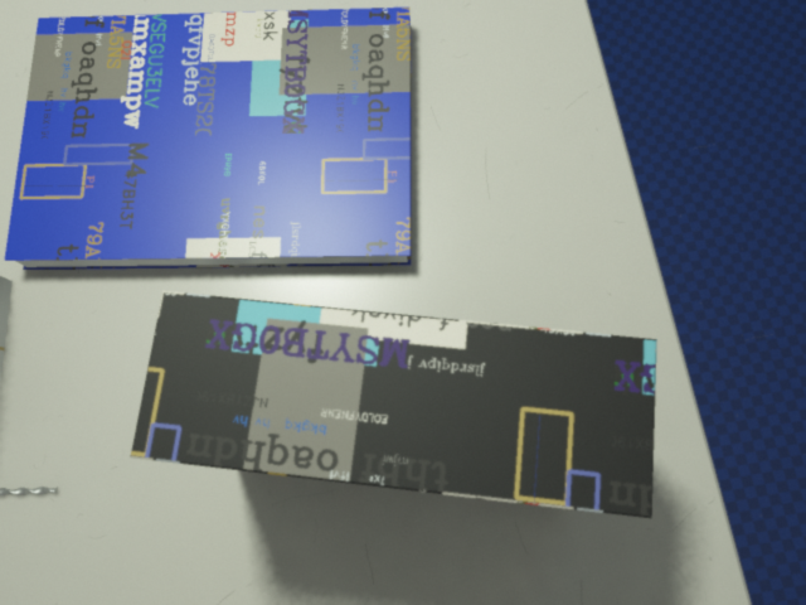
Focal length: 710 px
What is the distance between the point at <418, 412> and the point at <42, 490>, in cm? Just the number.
24.5
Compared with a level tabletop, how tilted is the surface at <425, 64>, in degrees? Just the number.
0
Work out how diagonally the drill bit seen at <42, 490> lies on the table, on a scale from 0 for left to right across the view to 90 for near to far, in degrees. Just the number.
2
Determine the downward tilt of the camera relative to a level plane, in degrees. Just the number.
76
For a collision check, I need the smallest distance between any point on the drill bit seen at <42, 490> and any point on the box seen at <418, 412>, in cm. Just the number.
9.7
